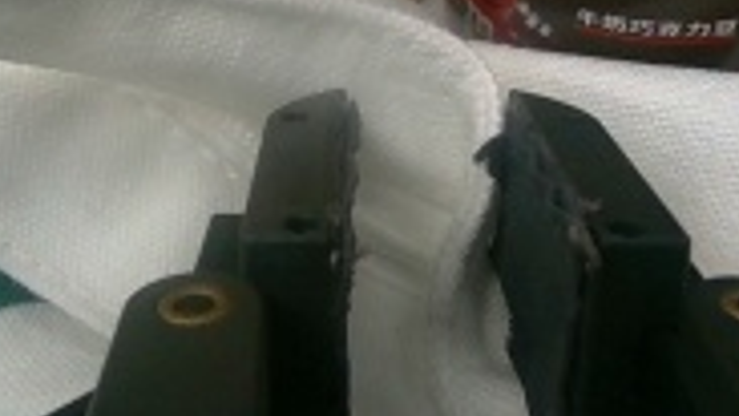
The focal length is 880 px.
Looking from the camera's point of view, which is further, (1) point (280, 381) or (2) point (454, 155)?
(2) point (454, 155)

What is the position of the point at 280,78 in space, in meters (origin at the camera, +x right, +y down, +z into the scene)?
(-0.009, -0.014, 0.091)

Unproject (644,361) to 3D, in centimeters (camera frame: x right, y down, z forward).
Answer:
(2.3, 1.3, 7.5)

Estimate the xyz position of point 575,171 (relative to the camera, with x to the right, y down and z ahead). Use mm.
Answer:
(19, -3, 81)

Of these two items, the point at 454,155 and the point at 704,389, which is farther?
the point at 454,155

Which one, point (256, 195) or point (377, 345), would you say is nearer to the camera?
point (256, 195)

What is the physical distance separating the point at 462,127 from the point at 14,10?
0.152 feet

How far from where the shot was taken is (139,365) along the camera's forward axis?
0.063 metres

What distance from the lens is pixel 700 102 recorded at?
0.098 metres

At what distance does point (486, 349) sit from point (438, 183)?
0.061ft

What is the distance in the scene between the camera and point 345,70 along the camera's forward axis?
0.090 meters

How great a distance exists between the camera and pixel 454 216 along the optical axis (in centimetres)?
9.9

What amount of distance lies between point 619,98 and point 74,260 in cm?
6.1

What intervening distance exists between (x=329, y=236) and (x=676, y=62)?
0.219ft

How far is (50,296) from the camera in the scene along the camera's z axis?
0.310 ft

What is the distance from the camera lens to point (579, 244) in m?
0.073

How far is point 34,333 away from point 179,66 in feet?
0.126

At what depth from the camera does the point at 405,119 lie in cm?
9.4

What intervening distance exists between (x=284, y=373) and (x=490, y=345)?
30 mm

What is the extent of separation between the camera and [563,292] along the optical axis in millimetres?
77

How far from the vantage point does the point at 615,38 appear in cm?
11.5
